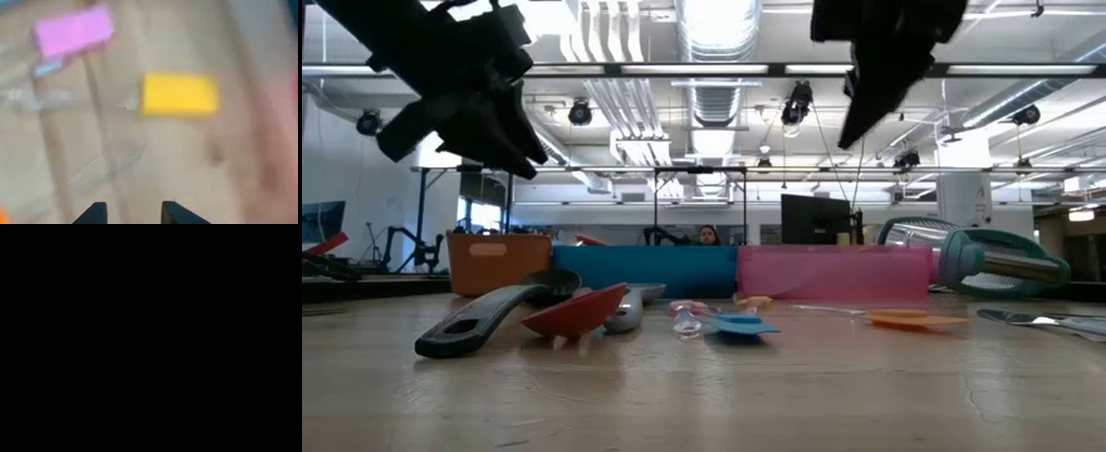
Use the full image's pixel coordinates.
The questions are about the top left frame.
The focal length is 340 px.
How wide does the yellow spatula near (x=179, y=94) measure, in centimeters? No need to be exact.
Approximately 3 cm.
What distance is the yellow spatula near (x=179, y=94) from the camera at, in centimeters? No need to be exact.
It's 26 cm away.
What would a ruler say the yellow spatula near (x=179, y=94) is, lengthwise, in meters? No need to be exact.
Somewhere around 0.06 m.
